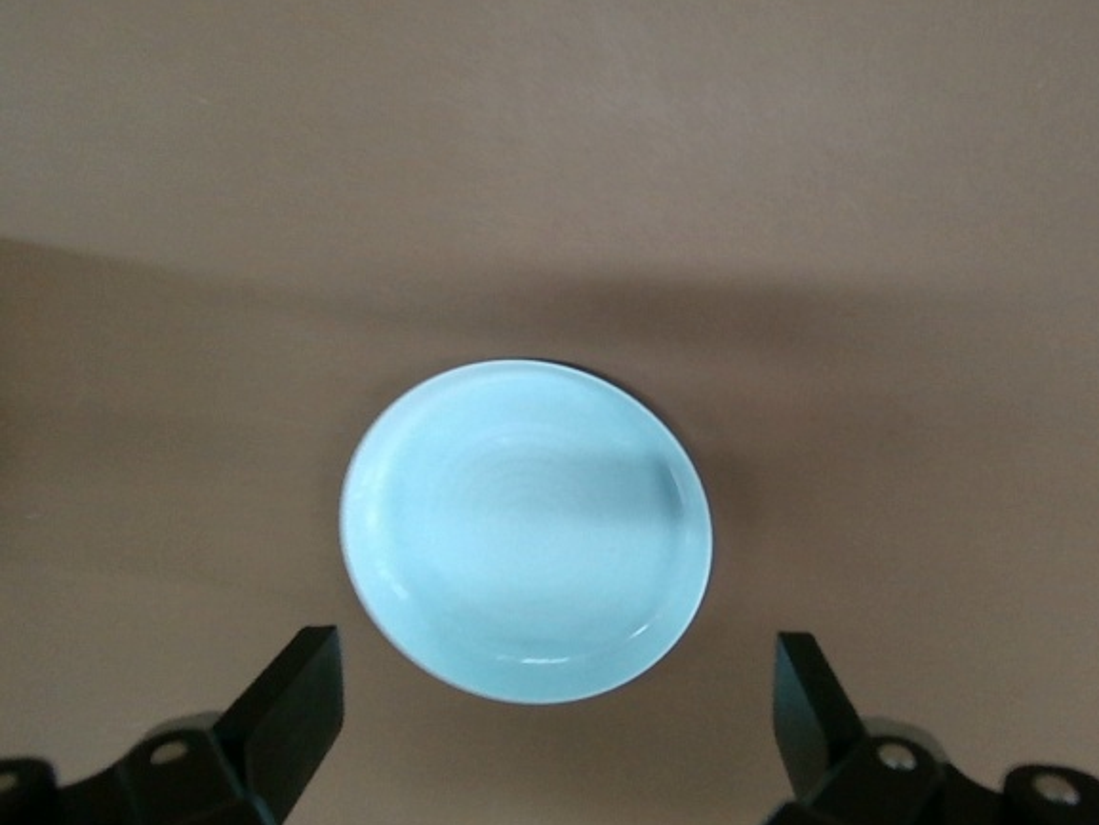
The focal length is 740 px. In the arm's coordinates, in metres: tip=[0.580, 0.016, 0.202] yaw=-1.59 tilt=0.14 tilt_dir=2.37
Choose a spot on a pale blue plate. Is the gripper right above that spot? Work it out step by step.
Pale blue plate: at (526, 517)
Where the gripper would land: (625, 420)
Gap right in the picture ≈ -0.051 m
Gap up in the picture ≈ -0.053 m
Picture right, in the arm's axes = (cos(yaw), sin(yaw)) = (cos(-1.59), sin(-1.59)) = (-0.019, -1.000)
Picture up, in the arm's axes = (-sin(yaw), cos(yaw)) = (1.000, -0.019)
Move = gap right · picture right + gap up · picture up = -0.051 · (-0.019, -1.000) + (-0.053) · (1.000, -0.019) = (-0.052, 0.052) m
Target = tip + move = (0.580, 0.016) + (-0.052, 0.052) = (0.528, 0.068) m
Distance to move = √((-0.052)² + 0.052²) = 0.074 m
Lined up (within 0.02 m)? 0.074 ≥ 0.02, so no
